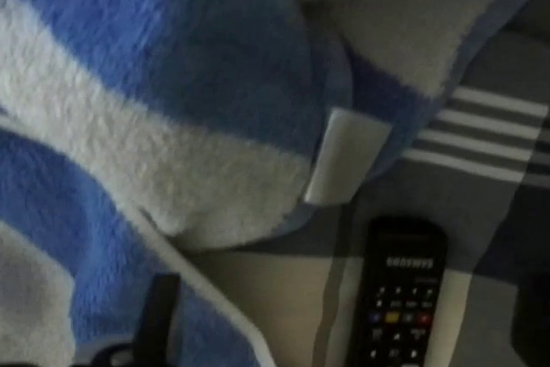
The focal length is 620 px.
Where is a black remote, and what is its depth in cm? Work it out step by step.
Pixel: (399, 325)
Edge pixels: (354, 319), (430, 333)
Size in the image = √((430 − 354)² + (333 − 319)²) = 77 px
Actual size ≈ 4.1 cm
Depth = focal length × actual size ÷ size in the image = 620 × 4.1 ÷ 77 = 33.0 cm
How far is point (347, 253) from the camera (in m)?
0.306
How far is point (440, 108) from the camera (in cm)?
27.2
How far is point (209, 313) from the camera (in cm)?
26.9
